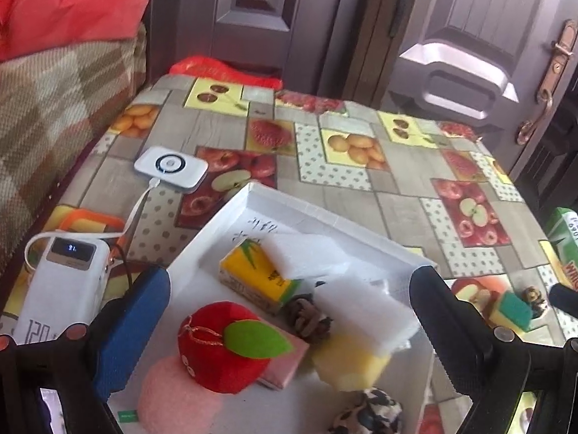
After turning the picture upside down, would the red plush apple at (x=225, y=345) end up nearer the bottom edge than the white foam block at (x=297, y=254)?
no

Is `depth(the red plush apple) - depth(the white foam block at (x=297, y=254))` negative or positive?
negative

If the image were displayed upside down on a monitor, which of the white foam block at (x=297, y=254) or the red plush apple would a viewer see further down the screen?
the white foam block

